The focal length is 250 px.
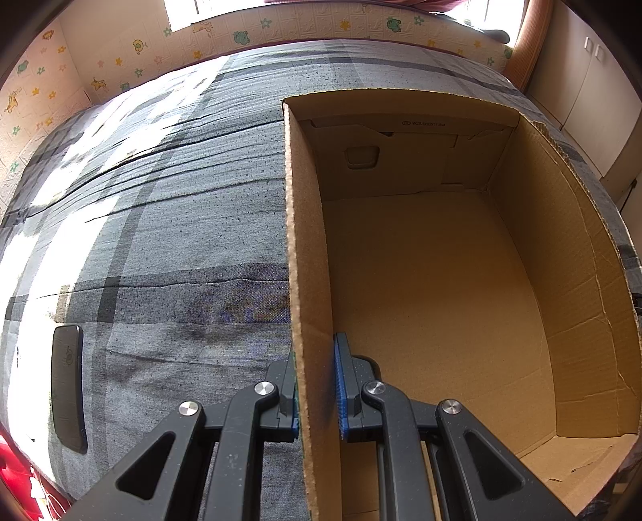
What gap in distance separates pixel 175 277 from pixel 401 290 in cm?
20.3

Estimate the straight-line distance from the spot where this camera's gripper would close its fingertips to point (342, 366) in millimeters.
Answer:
37

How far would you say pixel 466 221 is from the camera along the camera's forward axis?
0.213 m

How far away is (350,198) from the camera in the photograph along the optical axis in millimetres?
233

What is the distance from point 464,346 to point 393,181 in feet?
0.525

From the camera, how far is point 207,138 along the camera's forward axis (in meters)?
0.319

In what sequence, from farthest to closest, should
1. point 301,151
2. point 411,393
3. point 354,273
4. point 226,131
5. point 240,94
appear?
point 240,94
point 226,131
point 354,273
point 411,393
point 301,151

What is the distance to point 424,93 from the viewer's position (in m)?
0.136

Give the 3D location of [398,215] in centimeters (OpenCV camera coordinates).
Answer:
(7.6, -5.8, 22.2)

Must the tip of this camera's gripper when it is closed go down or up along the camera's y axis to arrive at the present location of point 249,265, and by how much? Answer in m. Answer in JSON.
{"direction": "up", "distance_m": 0.044}

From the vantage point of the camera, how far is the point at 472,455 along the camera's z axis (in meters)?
0.050

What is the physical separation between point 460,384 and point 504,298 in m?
0.089

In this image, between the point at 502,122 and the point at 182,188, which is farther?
the point at 182,188

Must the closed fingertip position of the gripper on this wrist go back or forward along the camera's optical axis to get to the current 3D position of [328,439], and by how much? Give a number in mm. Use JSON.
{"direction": "back", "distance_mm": 47}

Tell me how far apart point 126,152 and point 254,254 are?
410 mm

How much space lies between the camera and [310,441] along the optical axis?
64 mm

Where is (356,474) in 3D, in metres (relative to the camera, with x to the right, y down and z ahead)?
(0.029, 0.142, 0.136)

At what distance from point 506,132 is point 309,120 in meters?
0.185

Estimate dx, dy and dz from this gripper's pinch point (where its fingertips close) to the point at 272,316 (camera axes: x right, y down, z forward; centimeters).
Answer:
(-3.4, -0.4, 5.8)

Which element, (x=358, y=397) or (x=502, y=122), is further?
(x=502, y=122)

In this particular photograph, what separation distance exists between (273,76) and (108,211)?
1.429ft

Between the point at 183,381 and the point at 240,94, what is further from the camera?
the point at 240,94

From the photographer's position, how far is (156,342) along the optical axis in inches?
7.11

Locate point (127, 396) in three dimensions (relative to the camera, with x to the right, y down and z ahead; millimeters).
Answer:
(-173, 109, 158)

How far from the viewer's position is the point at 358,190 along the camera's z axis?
0.224m

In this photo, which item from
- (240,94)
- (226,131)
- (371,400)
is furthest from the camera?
(240,94)

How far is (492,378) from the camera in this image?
15.4 cm
